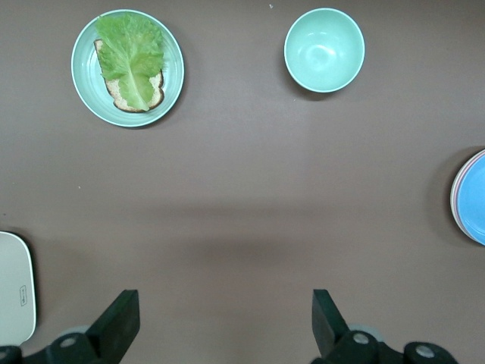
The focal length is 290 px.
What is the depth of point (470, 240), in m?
0.58
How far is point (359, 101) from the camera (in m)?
0.55
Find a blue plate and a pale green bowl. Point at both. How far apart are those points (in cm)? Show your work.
Blue plate: pixel (470, 192), depth ≈ 55.1 cm
Pale green bowl: pixel (323, 42), depth ≈ 51.6 cm
Difference in the image plane ≈ 39.4 cm
Depth difference = 55.1 − 51.6 = 3.5 cm
Straight-line distance = √(difference in the image plane² + depth difference²) = √(39.4² + 3.5²) = 39.6 cm
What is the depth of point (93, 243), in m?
0.58
